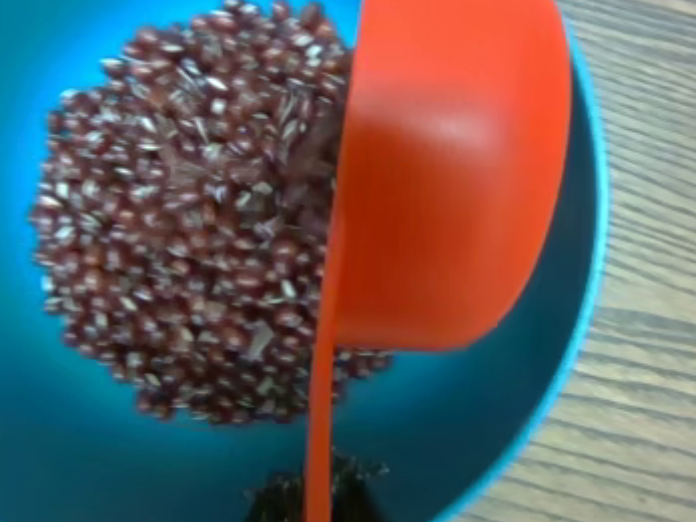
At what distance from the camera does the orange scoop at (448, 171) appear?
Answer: around 9.5 centimetres
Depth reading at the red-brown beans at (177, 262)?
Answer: around 18.2 centimetres
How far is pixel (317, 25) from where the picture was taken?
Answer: around 18.8 centimetres
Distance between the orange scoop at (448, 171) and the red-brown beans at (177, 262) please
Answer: around 10.8 centimetres
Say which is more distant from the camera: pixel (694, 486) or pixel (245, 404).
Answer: pixel (694, 486)
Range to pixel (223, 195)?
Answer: around 18.2 centimetres
